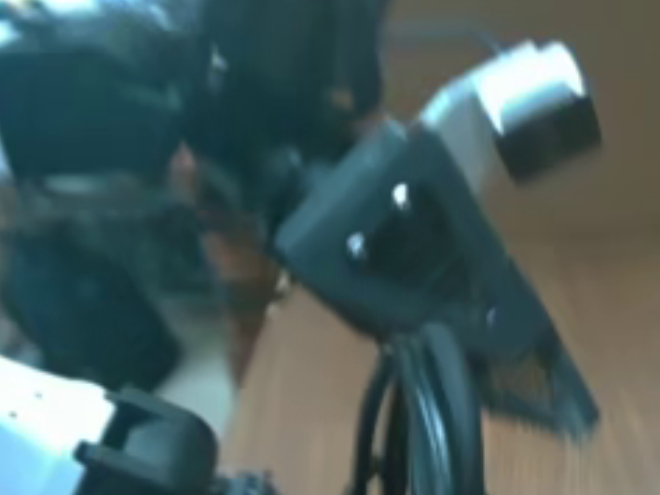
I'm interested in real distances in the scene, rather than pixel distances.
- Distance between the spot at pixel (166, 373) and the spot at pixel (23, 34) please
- about 207.9 cm
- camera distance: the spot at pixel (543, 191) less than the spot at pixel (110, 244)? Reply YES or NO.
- YES
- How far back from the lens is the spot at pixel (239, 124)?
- about 37.9 cm
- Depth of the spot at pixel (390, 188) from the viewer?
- about 29.0 cm
